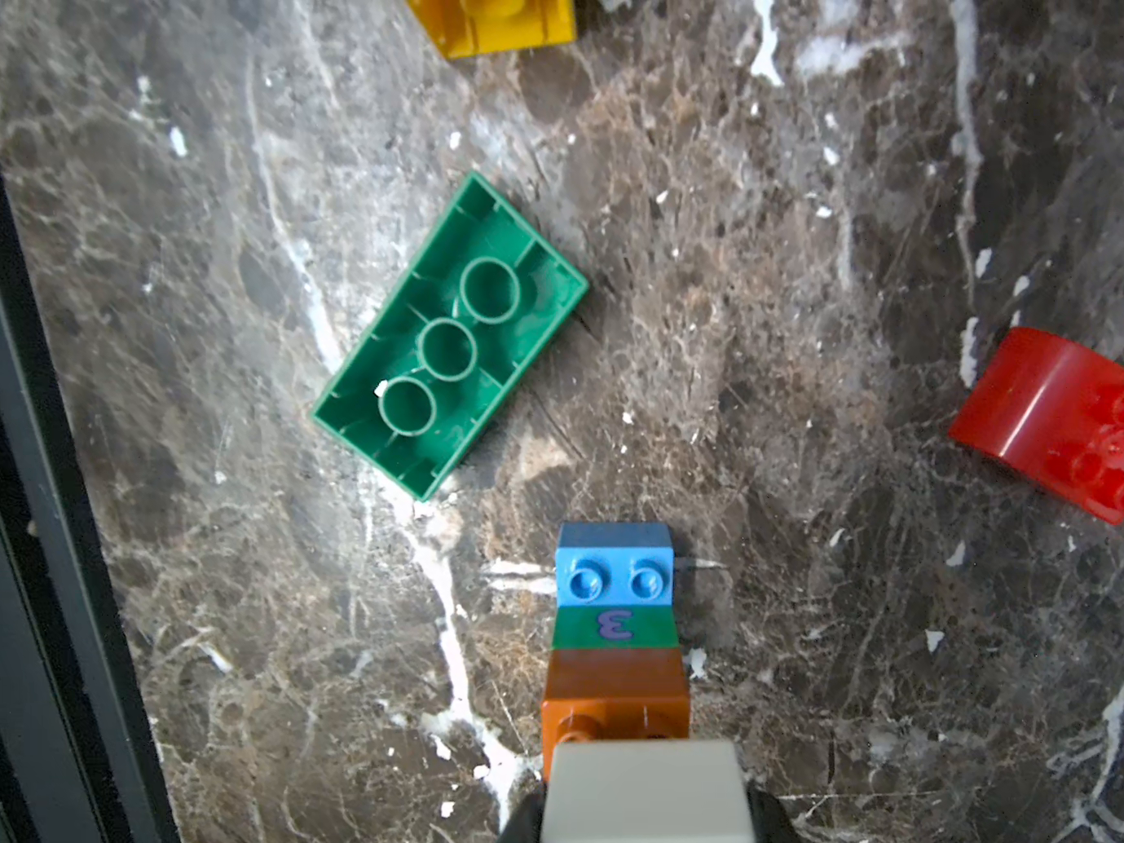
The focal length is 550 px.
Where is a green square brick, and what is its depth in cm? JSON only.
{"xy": [488, 292], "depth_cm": 12.7}
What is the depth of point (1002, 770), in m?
0.202
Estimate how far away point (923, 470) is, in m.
0.164
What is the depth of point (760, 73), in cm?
13.1
